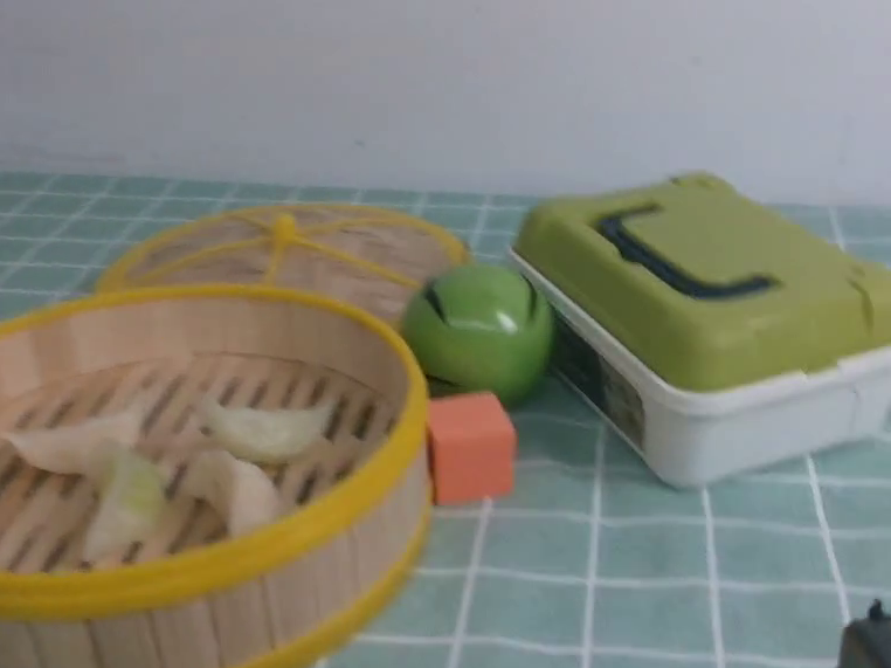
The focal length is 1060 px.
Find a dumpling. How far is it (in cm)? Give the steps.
Pixel: (226, 481)
Endpoints: (215, 507), (259, 467)
Apparent span = sqrt((259 - 215)**2 + (507 - 467)**2) = 59 px
Actual span ~ 2.2 cm
Depth = focal length * actual span / apparent span = 1060 * 2.2 / 59 = 39.5 cm
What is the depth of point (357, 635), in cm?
39.8
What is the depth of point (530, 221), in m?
0.539
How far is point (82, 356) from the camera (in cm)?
50.9
